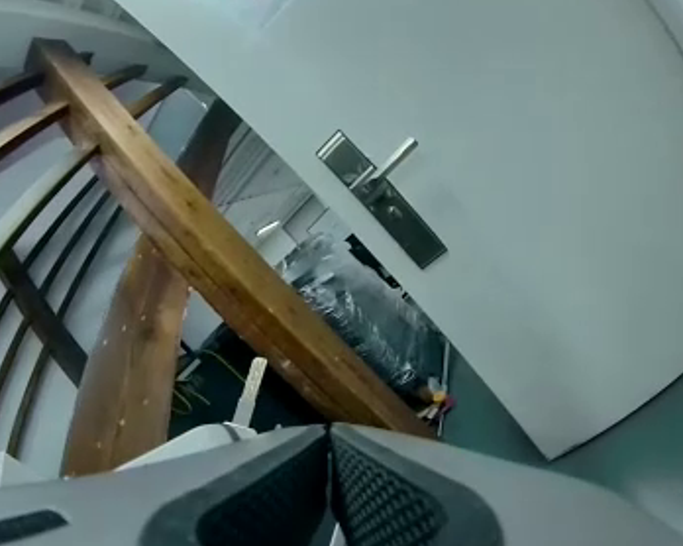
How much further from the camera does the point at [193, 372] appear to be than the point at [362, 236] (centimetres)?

Something like 43.6 cm.

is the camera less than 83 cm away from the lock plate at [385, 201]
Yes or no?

yes

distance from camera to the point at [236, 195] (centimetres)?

I'd estimate 415.5 cm.

